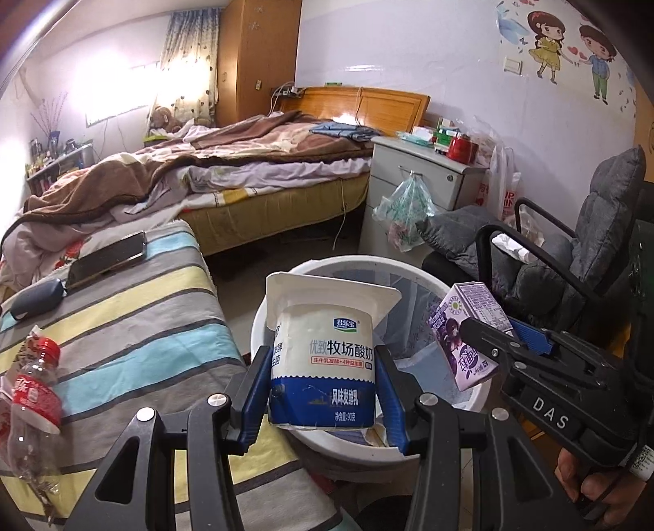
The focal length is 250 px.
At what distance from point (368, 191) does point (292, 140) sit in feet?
1.613

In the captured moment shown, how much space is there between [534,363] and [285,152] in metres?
1.151

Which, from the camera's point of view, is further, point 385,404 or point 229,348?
point 229,348

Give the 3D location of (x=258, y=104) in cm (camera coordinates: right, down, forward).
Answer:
(-56.0, -156.2, 168.8)

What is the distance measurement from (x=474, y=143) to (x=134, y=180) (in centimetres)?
121.3

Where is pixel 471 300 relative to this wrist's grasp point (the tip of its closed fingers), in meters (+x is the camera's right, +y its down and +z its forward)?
(0.105, -0.025, 0.028)

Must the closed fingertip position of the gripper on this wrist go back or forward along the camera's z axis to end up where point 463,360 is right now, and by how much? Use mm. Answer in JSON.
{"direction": "forward", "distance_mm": 26}

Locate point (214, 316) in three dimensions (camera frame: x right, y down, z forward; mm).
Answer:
(-110, 30, 234)

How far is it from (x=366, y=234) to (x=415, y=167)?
1.325 ft

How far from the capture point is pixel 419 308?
12.48 inches

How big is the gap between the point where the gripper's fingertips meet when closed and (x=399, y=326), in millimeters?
245

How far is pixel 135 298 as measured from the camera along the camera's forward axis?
234 millimetres

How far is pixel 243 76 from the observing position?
1.460 m

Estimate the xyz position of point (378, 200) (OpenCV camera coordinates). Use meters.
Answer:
(0.218, -0.350, 0.963)

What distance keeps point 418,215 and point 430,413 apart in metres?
0.834

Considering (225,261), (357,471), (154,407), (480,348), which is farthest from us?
(225,261)

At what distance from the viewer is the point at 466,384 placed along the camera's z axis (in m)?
0.152

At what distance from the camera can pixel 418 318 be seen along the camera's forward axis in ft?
1.062

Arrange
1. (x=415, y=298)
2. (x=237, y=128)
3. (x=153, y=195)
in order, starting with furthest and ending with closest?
(x=237, y=128), (x=153, y=195), (x=415, y=298)

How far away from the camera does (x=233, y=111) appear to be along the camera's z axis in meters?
1.693

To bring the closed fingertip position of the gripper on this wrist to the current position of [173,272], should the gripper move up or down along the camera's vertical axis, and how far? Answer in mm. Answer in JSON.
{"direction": "up", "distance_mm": 53}

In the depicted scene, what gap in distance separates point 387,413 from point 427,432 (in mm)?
19

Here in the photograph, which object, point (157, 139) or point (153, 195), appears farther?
point (157, 139)

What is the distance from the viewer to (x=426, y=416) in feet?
0.223

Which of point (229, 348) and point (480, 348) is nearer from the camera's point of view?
point (480, 348)

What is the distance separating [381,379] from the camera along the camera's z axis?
0.093m

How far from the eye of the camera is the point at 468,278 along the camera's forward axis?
1.595ft
